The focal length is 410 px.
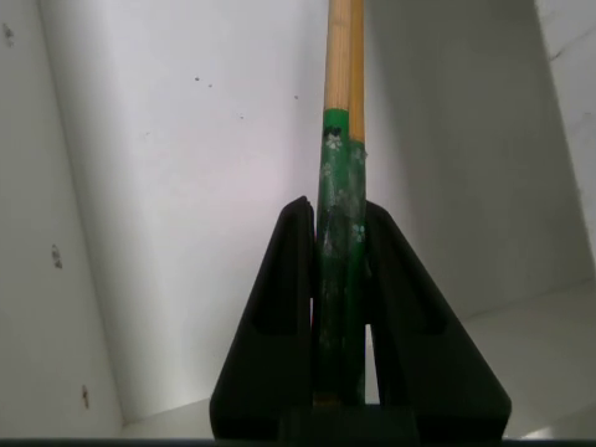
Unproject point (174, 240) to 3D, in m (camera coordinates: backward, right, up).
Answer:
(-0.250, -0.076, -0.010)

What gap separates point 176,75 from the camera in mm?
256

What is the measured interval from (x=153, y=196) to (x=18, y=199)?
10.2 centimetres

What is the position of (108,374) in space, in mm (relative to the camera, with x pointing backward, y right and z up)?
(-226, -105, -84)

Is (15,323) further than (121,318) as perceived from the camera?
No

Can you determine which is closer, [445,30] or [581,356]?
[581,356]

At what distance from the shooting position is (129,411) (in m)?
0.24

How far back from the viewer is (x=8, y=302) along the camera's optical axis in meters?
0.12

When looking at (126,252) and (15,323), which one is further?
(126,252)

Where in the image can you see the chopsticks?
(344,75)

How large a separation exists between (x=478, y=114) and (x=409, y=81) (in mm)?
60

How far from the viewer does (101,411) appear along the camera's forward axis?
19.7 centimetres

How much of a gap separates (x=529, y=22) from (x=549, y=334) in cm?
23.7

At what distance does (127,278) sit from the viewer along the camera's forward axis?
24.5cm

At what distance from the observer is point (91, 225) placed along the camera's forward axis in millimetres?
243

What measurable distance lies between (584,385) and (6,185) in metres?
0.24

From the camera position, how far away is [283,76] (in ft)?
0.89

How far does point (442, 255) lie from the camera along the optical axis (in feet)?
0.94
